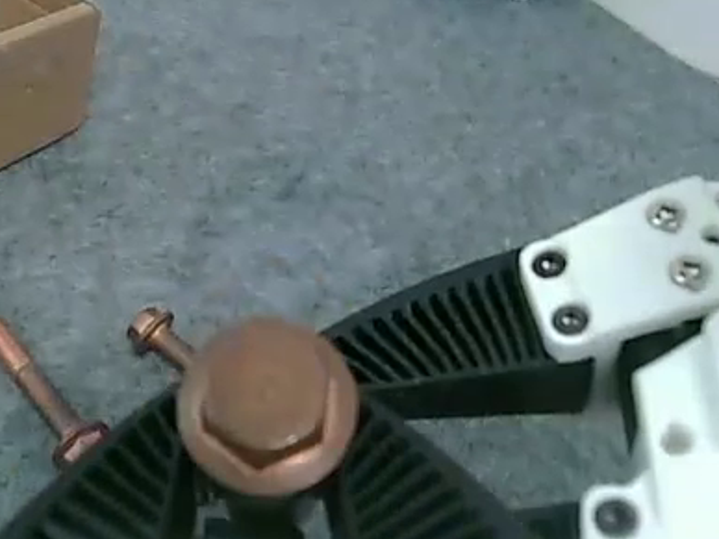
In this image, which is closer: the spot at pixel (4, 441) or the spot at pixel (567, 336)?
Closer: the spot at pixel (567, 336)
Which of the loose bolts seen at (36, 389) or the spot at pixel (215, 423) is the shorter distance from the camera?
The spot at pixel (215, 423) sits closer.
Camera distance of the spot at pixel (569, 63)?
Its depth is about 24.7 inches.
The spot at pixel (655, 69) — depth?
It's 26.2 inches away.
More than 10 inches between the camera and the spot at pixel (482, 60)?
yes
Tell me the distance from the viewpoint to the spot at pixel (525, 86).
Maybe 23.0 inches.
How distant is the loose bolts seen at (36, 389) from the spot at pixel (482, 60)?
Around 16.0 inches, point to point.
